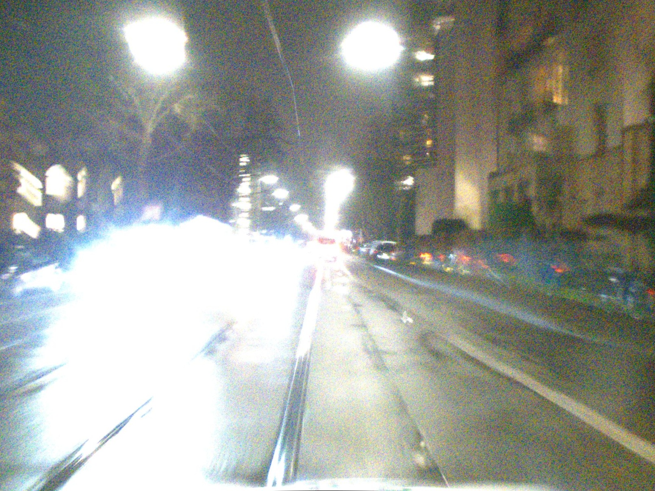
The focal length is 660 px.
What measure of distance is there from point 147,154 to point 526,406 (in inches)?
1118

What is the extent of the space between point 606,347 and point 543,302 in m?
5.52

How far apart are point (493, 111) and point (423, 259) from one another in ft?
56.0

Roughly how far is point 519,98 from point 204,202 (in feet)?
81.0

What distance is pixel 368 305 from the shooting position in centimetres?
1582

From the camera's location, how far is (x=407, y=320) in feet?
39.7

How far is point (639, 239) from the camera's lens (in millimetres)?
13443

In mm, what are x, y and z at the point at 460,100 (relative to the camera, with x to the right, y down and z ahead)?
(12397, -12886, 61395)

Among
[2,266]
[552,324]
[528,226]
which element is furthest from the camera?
[528,226]

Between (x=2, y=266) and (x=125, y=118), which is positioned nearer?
(x=2, y=266)

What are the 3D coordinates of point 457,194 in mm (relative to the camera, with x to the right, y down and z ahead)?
(12085, -4492, 61614)

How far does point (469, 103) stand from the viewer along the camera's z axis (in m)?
61.2

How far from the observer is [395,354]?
888cm

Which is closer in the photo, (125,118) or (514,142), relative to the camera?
(125,118)

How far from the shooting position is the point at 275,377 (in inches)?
289

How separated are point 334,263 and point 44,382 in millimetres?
50826

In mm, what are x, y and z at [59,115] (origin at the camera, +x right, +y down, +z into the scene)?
(-10582, -4898, 26010)

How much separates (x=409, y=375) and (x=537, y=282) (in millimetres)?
13080

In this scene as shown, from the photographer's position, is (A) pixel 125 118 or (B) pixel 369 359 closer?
(B) pixel 369 359

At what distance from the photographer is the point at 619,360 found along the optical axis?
8740mm

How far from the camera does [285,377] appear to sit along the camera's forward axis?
7.31 metres

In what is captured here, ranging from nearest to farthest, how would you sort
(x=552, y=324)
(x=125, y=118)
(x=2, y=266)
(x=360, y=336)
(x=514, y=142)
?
(x=360, y=336) → (x=552, y=324) → (x=2, y=266) → (x=125, y=118) → (x=514, y=142)

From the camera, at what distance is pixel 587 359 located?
28.9 ft
